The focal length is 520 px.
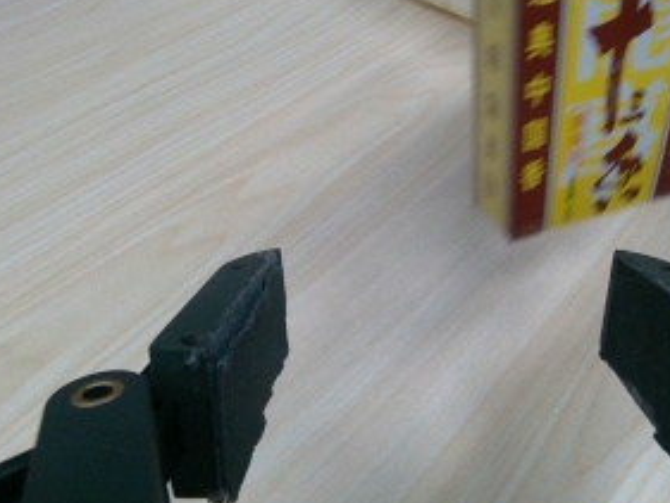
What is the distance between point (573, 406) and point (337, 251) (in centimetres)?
11.1

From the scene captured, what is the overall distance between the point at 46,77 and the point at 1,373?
0.206 m

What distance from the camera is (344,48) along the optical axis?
12.77 inches

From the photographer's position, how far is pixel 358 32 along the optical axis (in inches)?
13.23

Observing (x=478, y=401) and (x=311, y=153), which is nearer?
(x=478, y=401)

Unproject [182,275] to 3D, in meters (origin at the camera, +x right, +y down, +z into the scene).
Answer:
(-0.063, 0.010, 0.227)

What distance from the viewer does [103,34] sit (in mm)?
367

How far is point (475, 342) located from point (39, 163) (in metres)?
0.240

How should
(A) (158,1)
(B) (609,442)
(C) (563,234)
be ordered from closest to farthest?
(B) (609,442)
(C) (563,234)
(A) (158,1)

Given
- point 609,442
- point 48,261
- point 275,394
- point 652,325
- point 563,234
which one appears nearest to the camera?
point 652,325

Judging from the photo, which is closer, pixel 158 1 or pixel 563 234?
pixel 563 234

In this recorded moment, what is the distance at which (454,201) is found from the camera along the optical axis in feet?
0.767

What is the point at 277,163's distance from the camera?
26.5 cm

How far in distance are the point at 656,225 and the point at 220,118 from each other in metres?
0.227

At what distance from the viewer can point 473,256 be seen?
0.213 meters

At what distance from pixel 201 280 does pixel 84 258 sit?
0.056 m

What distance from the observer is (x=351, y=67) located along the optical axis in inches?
12.25

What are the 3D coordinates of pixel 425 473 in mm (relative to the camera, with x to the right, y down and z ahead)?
(29, 71, 162)

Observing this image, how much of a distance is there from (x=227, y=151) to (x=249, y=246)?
0.068 m

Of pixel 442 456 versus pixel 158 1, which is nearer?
pixel 442 456

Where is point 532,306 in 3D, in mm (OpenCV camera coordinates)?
(77, 21, 194)

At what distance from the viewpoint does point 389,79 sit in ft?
0.980

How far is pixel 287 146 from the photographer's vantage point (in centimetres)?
27.2
